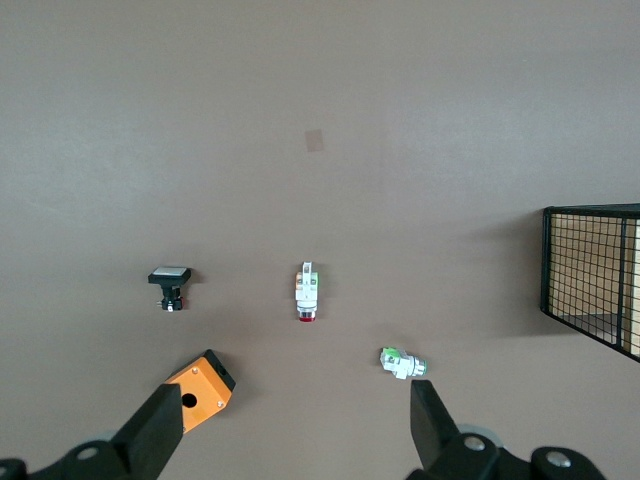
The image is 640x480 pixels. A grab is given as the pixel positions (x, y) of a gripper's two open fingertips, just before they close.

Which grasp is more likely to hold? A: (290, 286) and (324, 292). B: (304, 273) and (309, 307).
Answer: A

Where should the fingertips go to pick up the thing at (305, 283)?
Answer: [[289, 290], [324, 290]]

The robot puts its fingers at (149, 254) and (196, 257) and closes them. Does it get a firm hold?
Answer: No

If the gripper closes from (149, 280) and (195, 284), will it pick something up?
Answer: Yes

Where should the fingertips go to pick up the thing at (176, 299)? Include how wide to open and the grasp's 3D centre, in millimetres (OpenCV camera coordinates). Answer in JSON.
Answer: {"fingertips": [[168, 263], [178, 313]], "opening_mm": 75, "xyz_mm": [-217, 64, 559]}

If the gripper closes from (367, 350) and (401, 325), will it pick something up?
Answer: No

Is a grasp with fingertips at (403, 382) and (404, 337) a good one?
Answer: Yes

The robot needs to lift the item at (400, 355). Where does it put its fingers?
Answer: [[384, 370], [417, 346]]

